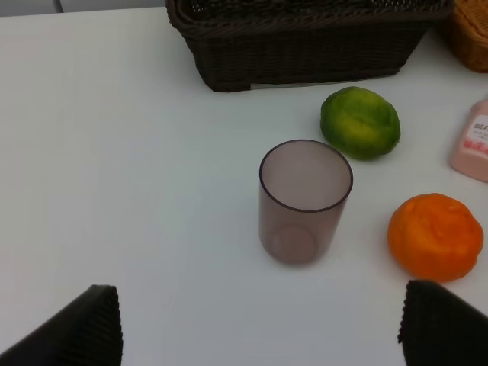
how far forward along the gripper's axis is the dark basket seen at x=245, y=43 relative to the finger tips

around 37.1 centimetres

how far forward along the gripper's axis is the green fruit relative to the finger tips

around 31.8 centimetres

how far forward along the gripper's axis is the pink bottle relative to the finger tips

around 30.8 centimetres

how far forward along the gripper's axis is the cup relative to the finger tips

around 23.1 centimetres

